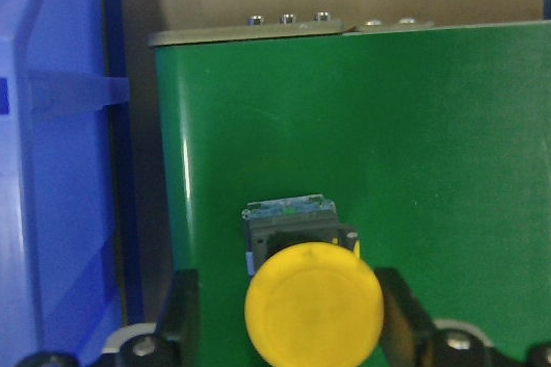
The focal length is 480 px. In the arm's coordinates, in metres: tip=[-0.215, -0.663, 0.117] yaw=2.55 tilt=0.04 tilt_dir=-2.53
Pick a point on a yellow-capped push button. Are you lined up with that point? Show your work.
Yellow-capped push button: at (314, 297)
Spot straight below the gripper: (284, 295)
Gap right in the image ≈ 0.007 m
Gap up in the image ≈ 0.007 m
Image right, in the arm's axes = (cos(yaw), sin(yaw)) = (cos(2.55), sin(2.55)) = (-0.830, 0.558)
Image up, in the arm's axes = (-sin(yaw), cos(yaw)) = (-0.558, -0.830)
Move = gap right · image right + gap up · image up = 0.007 · (-0.830, 0.558) + 0.007 · (-0.558, -0.830) = (-0.010, -0.002) m
Goal = tip + move = (-0.215, -0.663) + (-0.010, -0.002) = (-0.225, -0.665) m
Distance to move = √((-0.010)² + (-0.002)²) = 0.010 m
Lined up (within 0.02 m)? 0.010 < 0.02, so yes
